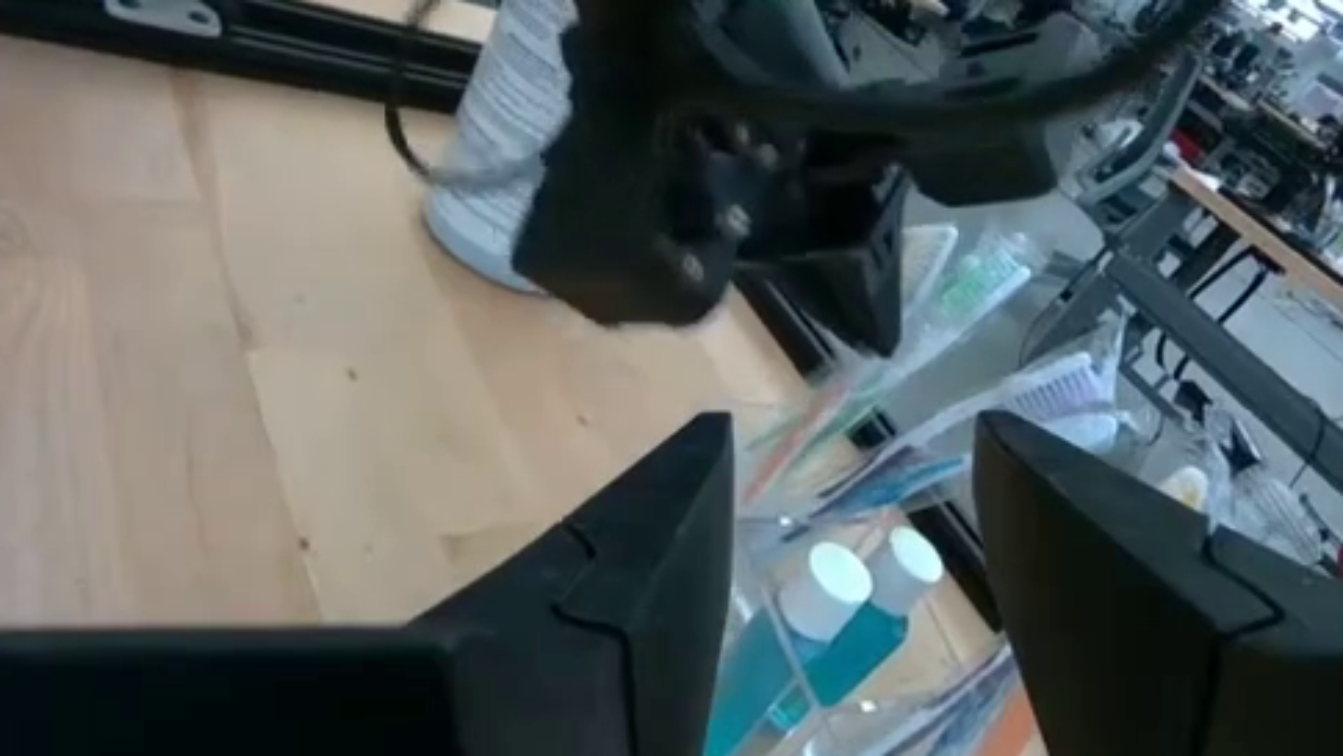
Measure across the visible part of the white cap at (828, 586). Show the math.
Actual size ≈ 2.9 cm
Edge pixels: (793, 630), (854, 555)
Apparent size = √((854 − 793)² + (630 − 555)²) = 97 px
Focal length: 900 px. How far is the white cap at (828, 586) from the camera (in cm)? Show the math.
Distance from the camera = focal length × actual size / apparent size = 900 × 2.9 / 97 = 26.9 cm
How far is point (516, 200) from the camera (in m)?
0.437
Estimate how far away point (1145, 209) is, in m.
3.066
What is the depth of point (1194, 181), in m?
2.405
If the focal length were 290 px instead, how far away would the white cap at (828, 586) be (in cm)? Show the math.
Distance from the camera = focal length × actual size / apparent size = 290 × 2.9 / 97 = 8.7 cm
